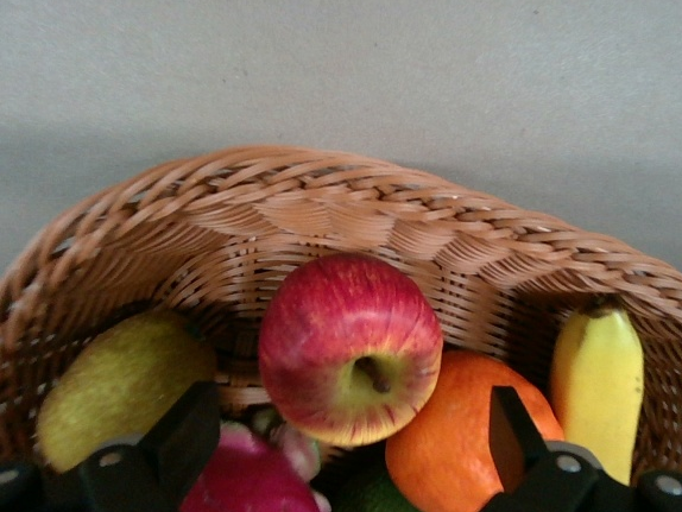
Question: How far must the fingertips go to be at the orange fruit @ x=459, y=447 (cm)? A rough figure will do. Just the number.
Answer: 4

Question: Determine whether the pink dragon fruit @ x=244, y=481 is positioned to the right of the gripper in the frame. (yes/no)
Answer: no

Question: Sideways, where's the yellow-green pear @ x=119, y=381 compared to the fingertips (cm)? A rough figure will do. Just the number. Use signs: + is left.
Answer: 8

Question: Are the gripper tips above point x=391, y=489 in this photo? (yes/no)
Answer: yes

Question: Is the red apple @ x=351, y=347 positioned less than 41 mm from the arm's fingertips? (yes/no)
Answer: yes

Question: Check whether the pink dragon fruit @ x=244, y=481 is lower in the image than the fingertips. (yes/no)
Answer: yes

